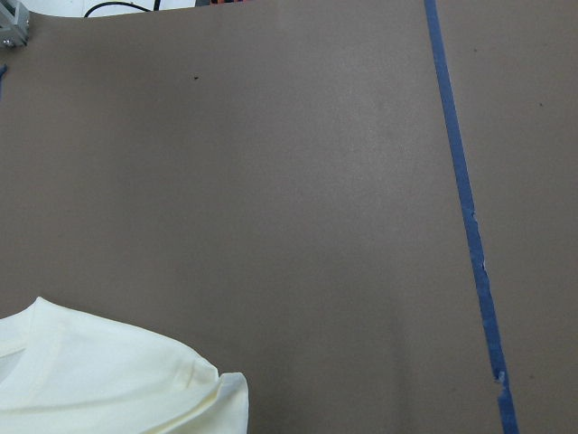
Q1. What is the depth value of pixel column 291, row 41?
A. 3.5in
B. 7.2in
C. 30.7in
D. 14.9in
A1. D.

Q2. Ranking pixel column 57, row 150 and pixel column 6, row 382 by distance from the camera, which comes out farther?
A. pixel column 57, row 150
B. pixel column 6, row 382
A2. A.

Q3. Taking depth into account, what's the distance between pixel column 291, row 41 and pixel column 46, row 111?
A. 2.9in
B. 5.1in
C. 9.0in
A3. C.

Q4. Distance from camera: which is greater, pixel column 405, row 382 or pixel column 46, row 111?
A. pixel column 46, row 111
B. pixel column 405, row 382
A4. A.

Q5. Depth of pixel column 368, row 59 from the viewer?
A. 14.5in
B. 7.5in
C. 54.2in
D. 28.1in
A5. A.

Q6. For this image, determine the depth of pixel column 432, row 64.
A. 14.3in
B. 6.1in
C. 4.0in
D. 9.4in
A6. A.

